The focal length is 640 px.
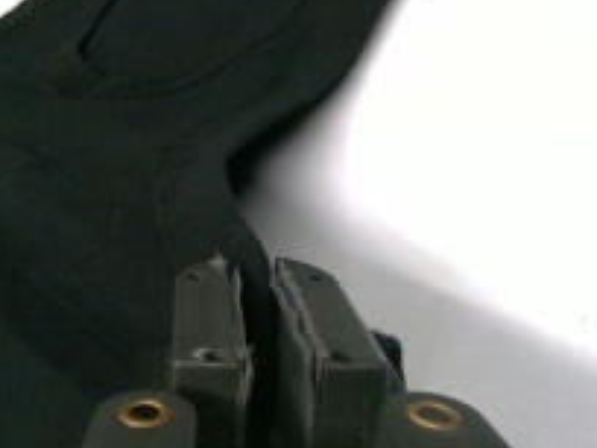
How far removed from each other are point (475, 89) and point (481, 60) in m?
0.012

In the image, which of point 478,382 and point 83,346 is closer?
point 478,382

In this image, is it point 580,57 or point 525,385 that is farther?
point 580,57

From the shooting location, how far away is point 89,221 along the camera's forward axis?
195 millimetres

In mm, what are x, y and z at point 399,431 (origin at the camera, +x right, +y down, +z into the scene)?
(10, 22, 68)

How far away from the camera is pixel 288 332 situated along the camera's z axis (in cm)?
9.0

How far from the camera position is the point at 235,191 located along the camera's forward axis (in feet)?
0.713

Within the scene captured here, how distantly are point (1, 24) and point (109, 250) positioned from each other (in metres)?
0.215

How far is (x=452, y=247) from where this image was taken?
0.594ft

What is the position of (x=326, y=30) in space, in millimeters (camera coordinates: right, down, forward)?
(9, -69, 239)

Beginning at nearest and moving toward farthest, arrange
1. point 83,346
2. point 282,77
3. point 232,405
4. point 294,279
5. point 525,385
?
point 232,405 < point 294,279 < point 525,385 < point 83,346 < point 282,77

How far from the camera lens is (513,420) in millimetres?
152

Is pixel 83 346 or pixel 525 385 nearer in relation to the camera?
pixel 525 385

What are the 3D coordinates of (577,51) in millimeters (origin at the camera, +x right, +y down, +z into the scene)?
(79, -49, 203)

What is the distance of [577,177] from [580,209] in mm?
10

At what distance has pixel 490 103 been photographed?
20.3 cm

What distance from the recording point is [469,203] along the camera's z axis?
0.611 ft

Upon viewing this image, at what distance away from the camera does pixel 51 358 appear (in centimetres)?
19.8

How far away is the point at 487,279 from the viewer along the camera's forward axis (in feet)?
0.567

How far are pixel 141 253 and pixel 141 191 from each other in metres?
0.029

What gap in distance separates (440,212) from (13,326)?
0.146m

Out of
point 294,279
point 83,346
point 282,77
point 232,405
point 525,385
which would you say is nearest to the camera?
point 232,405

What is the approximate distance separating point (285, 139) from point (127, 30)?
112 mm
